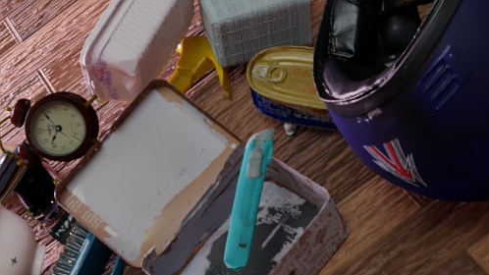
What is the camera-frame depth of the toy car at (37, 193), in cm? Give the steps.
Edge pixels: (25, 169), (58, 215)
True size across the line of sight ≈ 6.7 cm
Size in the image = sqrt((58 - 25)^2 + (215 - 169)^2) = 57 px
Focal length ≈ 900 px
Distance from the camera = focal length * true size / size in the image = 900 * 6.7 / 57 = 105.8 cm
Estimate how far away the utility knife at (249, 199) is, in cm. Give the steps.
Edge pixels: (263, 130), (231, 269)
True size across the line of sight ≈ 13.8 cm
Size in the image = sqrt((263 - 231)^2 + (269 - 130)^2) = 143 px
Distance from the camera = focal length * true size / size in the image = 900 * 13.8 / 143 = 86.9 cm
